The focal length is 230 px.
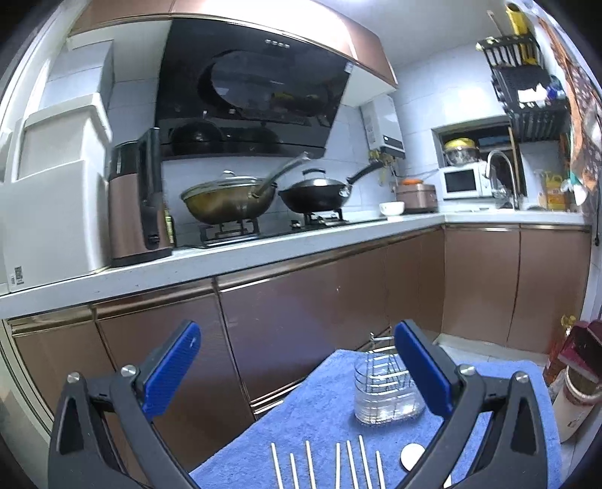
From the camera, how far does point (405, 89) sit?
4.860ft

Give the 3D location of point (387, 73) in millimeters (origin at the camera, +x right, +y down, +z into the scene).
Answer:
(582, -1167, 1076)

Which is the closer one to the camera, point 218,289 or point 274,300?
point 218,289

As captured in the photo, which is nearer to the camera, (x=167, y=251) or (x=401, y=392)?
(x=401, y=392)

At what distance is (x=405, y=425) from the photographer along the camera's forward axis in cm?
30.6

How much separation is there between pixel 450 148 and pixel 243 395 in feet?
6.082

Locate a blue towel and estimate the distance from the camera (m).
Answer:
(320,425), 0.356 m

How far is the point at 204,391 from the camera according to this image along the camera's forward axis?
0.423 meters

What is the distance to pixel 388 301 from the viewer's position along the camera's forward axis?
769 mm

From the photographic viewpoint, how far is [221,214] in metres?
0.667

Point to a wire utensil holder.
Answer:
(383, 387)

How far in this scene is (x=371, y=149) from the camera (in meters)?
1.505

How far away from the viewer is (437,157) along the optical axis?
1445 millimetres

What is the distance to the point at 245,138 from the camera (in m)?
0.942

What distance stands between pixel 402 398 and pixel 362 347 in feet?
1.299

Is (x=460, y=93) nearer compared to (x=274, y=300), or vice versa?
(x=274, y=300)

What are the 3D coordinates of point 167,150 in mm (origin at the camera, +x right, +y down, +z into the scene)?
(-535, -424, 776)

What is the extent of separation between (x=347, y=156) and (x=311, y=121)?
484 mm

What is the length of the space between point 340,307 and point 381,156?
4.296ft
